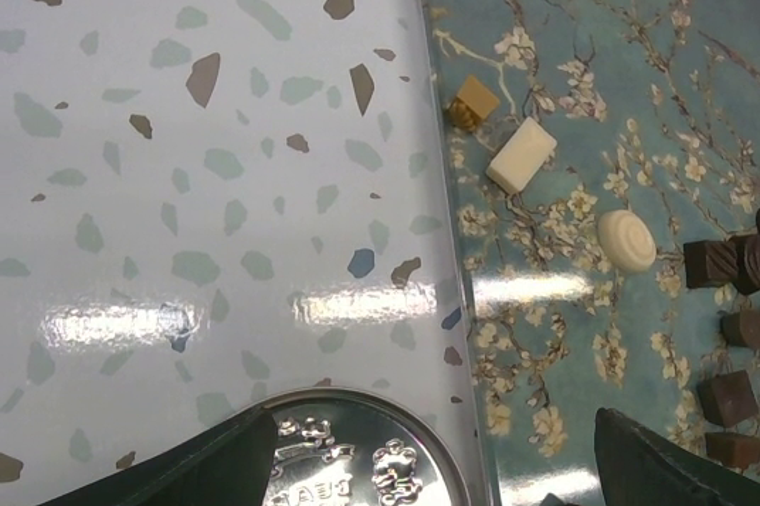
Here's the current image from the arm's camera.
1. Suppose someone at the camera is told the brown chocolate seen at (726, 394) is rightward of the cream block seen at (525, 153). Were they told the truth?
(a) no (b) yes
b
2. Would taping a card over the left half of the image leave the tray seen at (698, 104) mostly uncovered?
(a) no (b) yes
b
3. Starting from the middle of the photo, should the arm slide right or left to avoid the tray seen at (698, 104)?
(a) left (b) right
a
4. If the gripper ignored the item closer to the image's bottom edge, which of the cream block seen at (525, 153) or the brown chocolate seen at (726, 394) would it pick?
(a) the cream block (b) the brown chocolate
a
5. A horizontal scan of the image sees the cream block seen at (525, 153) before the brown chocolate seen at (726, 394). At which edge, right or left, does the scan finish?
(a) left (b) right
b
